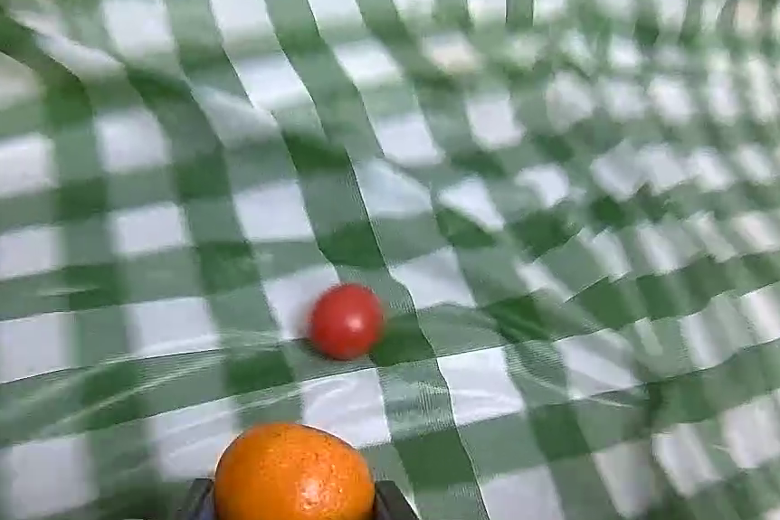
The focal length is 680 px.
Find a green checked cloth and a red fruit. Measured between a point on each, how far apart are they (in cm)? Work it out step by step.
Green checked cloth: at (12, 70), depth: about 31.8 cm
Red fruit: at (349, 311), depth: about 27.3 cm
Offset across the image: about 21.8 cm
Depth offset = 31.8 - 27.3 = 4.5 cm
Distance = sqrt(offset across the image^2 + depth offset^2) = sqrt(21.8^2 + 4.5^2) = 22.3 cm
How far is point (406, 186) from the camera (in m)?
0.327
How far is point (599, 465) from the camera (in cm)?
26.3
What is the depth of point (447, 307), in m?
0.295
